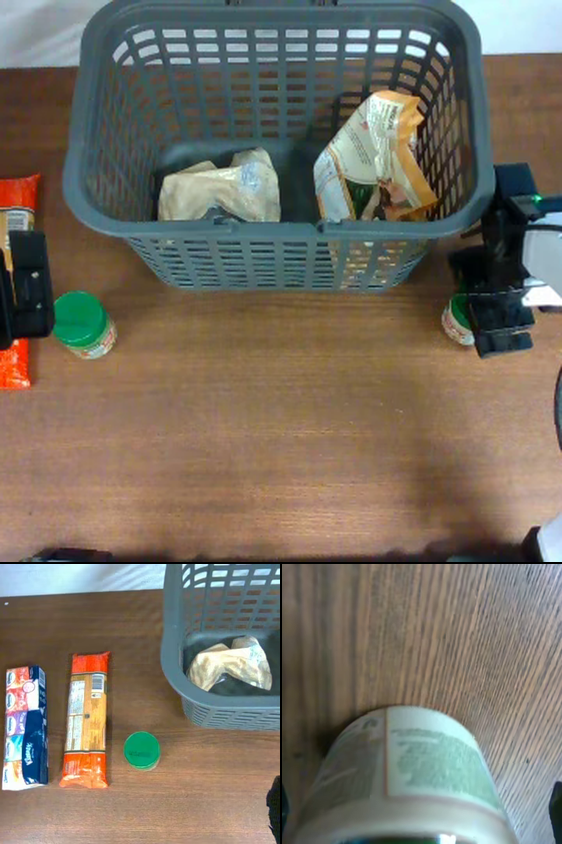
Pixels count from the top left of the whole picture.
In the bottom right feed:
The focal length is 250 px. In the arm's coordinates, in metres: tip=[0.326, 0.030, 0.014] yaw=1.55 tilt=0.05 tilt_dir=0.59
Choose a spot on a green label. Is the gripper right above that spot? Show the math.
Green label: at (408, 771)
Where the gripper would land: (419, 756)
Error right in the picture: about -0.004 m
Error up in the picture: about 0.030 m (measured in the arm's xy plane; from this camera angle, the point appears below the landing spot)
Picture right, in the arm's axes = (cos(yaw), sin(yaw)) = (cos(1.55), sin(1.55)) = (0.021, 1.000)
Picture up, in the arm's axes = (-sin(yaw), cos(yaw)) = (-1.000, 0.021)
Move = error right * picture right + error up * picture up = -0.004 * (0.021, 1.000) + 0.030 * (-1.000, 0.021) = (-0.030, -0.003) m
Target = tip + move = (0.326, 0.030) + (-0.030, -0.003) = (0.296, 0.027) m
Distance to move = sqrt((-0.030)^2 + (-0.003)^2) = 0.030 m
Lined up (within 0.02 m)? 0.030 >= 0.02, so no
